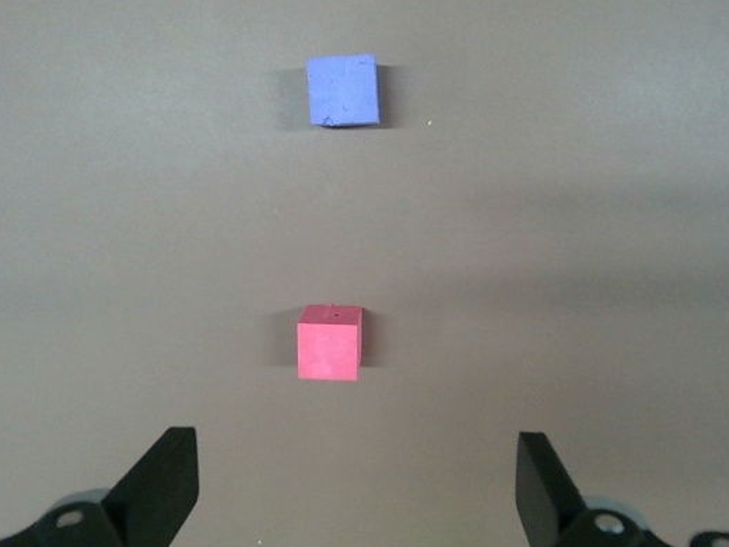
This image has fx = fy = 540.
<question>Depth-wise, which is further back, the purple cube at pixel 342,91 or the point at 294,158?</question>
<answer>the point at 294,158</answer>
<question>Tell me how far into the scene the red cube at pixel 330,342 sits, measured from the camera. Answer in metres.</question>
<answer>0.543 m</answer>
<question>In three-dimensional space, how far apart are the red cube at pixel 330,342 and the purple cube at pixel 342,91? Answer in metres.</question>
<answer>0.239 m</answer>
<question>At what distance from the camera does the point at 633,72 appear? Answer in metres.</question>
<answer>0.517 m</answer>
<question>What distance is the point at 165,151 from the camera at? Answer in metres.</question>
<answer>0.567 m</answer>
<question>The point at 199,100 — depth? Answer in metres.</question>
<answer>0.552 m</answer>
